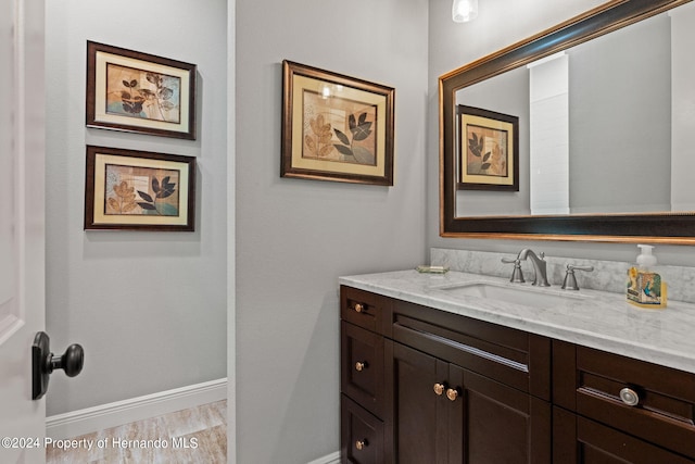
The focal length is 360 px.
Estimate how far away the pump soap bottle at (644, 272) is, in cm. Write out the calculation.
Edges: (649, 245), (646, 307)
Actual size: about 19.1 cm
Size in the image = sqrt((649 - 646)^2 + (307 - 245)^2) = 62 px
Distance from the camera = focal length * actual size / size in the image = 360 * 19.1 / 62 = 110.9 cm
